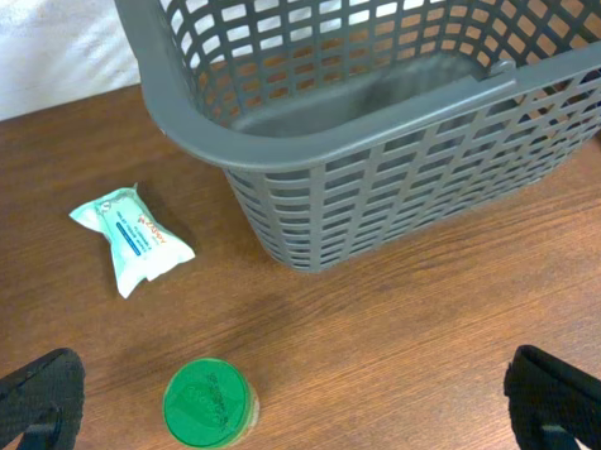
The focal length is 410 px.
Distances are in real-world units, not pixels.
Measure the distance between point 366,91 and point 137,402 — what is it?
449mm

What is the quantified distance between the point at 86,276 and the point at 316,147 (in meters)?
0.38

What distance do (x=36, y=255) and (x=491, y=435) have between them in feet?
1.71

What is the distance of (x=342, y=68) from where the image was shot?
0.52 m

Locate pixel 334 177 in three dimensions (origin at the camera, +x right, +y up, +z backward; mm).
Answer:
(20, 28, -239)

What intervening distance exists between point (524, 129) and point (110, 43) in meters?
0.52

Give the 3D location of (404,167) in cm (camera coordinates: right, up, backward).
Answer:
(6.7, 3.7, -26.4)

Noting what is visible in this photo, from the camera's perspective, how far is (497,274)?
0.45m

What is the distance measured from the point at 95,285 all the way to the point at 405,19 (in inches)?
19.46

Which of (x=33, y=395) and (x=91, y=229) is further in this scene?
(x=91, y=229)

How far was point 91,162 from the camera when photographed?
0.54 metres

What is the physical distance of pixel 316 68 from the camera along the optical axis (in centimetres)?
50.7

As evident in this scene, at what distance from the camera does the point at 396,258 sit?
0.46 m

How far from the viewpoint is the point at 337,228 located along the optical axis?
1.066 ft

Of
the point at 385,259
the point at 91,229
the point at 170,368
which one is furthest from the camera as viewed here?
the point at 91,229

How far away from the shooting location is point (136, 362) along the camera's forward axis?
1.371ft

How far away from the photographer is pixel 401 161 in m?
0.29

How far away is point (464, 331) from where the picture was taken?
418 mm

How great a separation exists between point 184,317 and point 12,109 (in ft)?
1.33

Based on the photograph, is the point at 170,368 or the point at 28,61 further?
the point at 28,61

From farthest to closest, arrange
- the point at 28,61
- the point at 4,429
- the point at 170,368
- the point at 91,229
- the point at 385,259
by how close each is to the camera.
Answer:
1. the point at 28,61
2. the point at 91,229
3. the point at 385,259
4. the point at 170,368
5. the point at 4,429

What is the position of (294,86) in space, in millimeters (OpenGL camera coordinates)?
(-8, 175, -518)

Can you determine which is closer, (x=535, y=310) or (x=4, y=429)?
(x=4, y=429)
